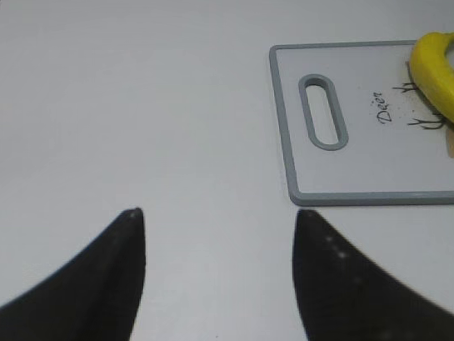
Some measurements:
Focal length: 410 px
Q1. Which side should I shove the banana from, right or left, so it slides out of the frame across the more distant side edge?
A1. Right

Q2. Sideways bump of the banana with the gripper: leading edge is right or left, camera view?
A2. Right

